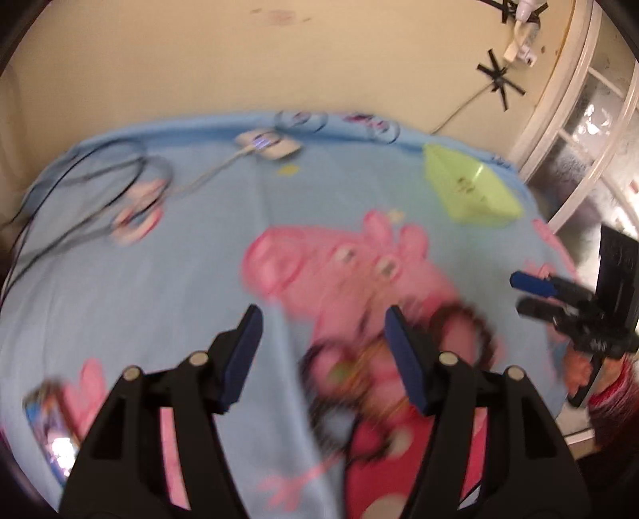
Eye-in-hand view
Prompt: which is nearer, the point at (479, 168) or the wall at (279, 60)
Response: wall at (279, 60)

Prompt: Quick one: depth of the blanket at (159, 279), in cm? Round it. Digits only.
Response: 19

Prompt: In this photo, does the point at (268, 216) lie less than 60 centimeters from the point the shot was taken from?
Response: yes

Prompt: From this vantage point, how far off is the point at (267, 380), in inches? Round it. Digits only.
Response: 6

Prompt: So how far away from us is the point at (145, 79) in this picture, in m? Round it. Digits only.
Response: 0.23

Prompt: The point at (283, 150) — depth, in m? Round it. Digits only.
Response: 0.33

